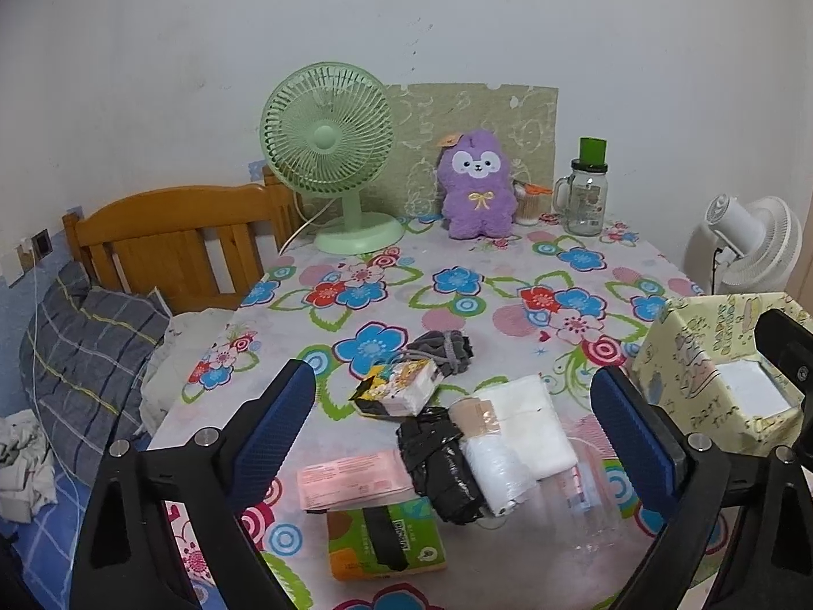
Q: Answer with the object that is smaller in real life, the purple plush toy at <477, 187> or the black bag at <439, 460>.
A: black bag
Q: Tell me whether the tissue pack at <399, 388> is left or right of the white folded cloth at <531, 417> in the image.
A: left
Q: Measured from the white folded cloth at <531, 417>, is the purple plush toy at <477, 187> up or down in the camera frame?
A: up
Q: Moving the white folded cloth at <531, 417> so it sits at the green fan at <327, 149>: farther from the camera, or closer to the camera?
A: farther
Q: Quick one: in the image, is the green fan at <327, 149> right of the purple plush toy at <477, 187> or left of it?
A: left
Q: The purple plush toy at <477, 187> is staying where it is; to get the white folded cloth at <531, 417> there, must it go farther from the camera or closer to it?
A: farther
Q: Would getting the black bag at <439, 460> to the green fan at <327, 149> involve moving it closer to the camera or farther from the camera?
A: farther
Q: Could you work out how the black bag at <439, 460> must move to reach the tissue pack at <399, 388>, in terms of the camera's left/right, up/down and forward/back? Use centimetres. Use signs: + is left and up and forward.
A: (+3.3, +3.9, +4.5)
